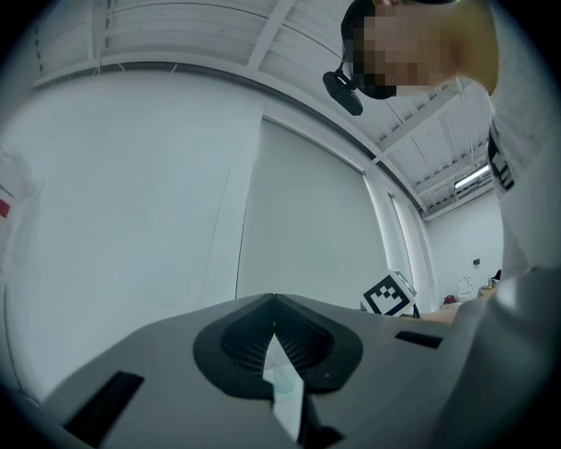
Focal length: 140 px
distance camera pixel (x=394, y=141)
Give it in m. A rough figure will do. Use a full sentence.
The range from the camera to pixel (x=394, y=141) is 1.37 metres.
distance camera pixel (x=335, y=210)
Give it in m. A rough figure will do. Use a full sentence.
The range from the camera to pixel (x=335, y=210) is 1.05 metres.
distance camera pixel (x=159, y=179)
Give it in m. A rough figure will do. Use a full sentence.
The range from the camera to pixel (x=159, y=179) is 0.39 metres.
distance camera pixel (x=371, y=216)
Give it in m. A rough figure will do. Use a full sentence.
The range from the camera to pixel (x=371, y=216) is 1.35 metres.
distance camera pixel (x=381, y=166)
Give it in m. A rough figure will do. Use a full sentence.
The range from the camera to pixel (x=381, y=166) is 1.84 metres.
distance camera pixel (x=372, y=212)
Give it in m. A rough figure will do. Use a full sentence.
The range from the camera to pixel (x=372, y=212) is 1.40 metres.
